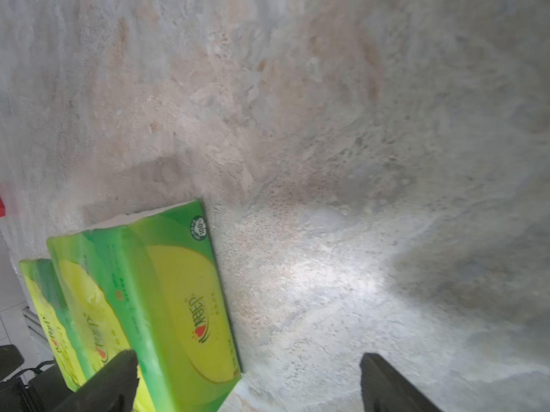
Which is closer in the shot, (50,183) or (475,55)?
(475,55)

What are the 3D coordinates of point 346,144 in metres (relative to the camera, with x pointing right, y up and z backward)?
(0.032, 0.026, -0.120)

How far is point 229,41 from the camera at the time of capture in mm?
137

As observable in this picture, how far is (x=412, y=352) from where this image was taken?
0.412 feet

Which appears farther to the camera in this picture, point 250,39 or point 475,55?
point 250,39

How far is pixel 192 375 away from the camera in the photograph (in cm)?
14.9

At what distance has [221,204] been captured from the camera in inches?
6.42

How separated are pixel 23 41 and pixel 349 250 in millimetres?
381

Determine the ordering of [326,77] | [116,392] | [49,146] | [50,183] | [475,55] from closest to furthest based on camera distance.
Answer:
[116,392] < [475,55] < [326,77] < [49,146] < [50,183]

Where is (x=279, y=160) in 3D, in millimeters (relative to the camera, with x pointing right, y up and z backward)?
(1, 23, -137)

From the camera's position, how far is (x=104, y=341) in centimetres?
15.8

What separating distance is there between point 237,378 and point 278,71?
195 mm

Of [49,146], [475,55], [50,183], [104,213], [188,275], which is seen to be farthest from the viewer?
[50,183]

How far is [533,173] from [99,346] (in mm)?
252

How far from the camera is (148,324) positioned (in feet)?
0.428

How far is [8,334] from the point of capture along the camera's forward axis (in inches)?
19.74

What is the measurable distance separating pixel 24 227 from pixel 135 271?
1.517 feet

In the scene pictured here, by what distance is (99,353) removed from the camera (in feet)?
0.546

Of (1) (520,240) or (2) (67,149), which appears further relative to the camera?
(2) (67,149)

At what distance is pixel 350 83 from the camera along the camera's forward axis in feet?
0.375

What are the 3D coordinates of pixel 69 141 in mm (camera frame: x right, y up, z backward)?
(-221, 65, -245)

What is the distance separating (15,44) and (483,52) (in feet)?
1.365

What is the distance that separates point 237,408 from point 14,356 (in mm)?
176
